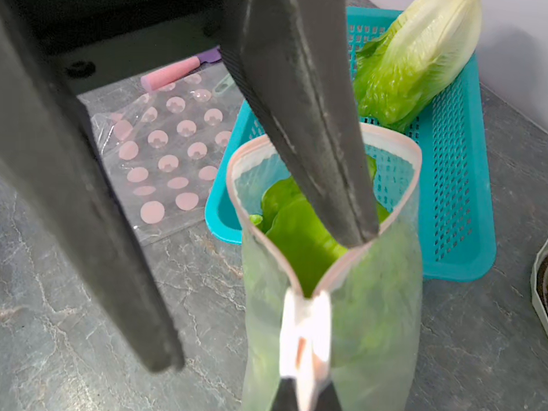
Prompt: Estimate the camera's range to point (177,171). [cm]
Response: 54.0 centimeters

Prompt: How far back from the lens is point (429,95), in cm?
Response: 47.0 centimeters

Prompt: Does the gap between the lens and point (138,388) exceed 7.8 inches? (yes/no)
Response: yes

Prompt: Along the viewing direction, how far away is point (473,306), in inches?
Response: 16.1 inches

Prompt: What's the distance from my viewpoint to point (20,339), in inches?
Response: 17.9 inches

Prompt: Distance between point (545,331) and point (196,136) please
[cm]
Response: 47.8 centimeters

